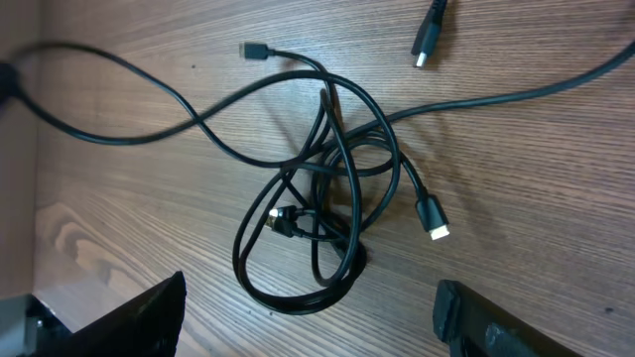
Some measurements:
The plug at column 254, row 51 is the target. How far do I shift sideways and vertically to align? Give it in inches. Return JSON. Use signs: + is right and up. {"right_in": -2.5, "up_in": 2.1}
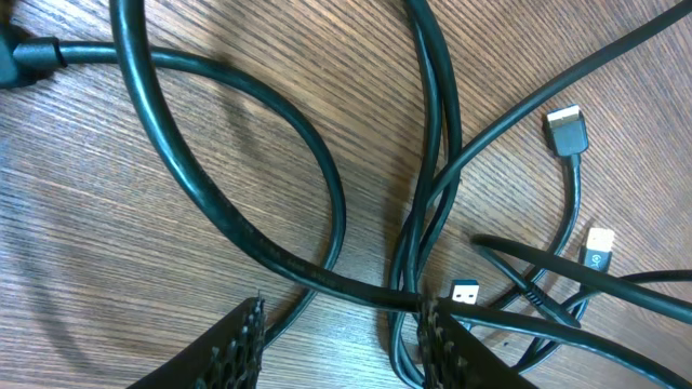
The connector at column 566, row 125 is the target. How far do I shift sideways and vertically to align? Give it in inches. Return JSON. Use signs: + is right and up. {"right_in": 3.9, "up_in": 1.2}
